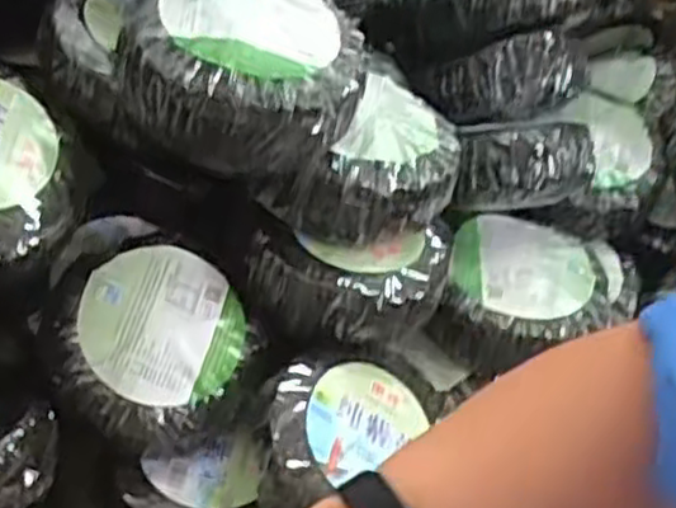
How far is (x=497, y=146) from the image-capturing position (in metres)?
0.904

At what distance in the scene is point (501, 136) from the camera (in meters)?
0.907

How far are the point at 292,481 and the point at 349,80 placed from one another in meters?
0.331

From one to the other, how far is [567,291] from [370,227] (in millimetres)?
244

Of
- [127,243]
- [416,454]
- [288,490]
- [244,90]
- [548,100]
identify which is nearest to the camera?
[416,454]

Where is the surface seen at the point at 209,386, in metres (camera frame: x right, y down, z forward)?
(-0.113, 0.117, 0.806)

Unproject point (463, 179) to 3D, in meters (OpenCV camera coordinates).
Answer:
(0.122, -0.072, 0.902)

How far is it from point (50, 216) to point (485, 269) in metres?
0.416

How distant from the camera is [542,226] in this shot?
0.989 metres

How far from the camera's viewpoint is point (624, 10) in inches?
52.73

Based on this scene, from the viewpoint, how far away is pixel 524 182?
90.6 cm

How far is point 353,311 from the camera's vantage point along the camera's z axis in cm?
80.6

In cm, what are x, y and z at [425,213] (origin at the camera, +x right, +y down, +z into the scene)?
(7.9, -3.6, 83.6)

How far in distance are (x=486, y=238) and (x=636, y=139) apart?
0.300 m

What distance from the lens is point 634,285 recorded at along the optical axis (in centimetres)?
107.7

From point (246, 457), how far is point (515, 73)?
486 mm

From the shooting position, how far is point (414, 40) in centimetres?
111.9

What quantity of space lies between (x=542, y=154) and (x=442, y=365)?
0.776ft

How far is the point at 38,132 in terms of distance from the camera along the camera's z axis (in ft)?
2.642

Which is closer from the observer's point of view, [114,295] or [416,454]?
[416,454]

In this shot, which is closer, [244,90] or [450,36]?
[244,90]

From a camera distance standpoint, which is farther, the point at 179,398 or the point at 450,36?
the point at 450,36

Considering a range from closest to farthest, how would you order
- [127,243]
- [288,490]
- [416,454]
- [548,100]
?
[416,454] → [288,490] → [127,243] → [548,100]
